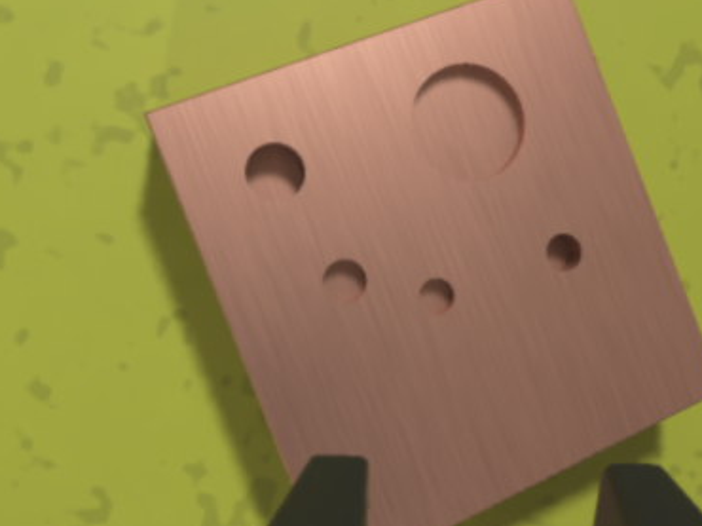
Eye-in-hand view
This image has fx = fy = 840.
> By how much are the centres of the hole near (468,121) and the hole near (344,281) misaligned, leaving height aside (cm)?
3.9 centimetres
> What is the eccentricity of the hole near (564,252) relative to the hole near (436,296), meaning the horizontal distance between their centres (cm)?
2.7 centimetres
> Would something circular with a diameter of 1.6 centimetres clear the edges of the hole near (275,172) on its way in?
nope
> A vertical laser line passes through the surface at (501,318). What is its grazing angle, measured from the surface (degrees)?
90 degrees
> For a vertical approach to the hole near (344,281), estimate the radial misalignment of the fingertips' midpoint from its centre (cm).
2.5 centimetres
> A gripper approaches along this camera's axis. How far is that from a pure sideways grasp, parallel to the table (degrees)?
80 degrees
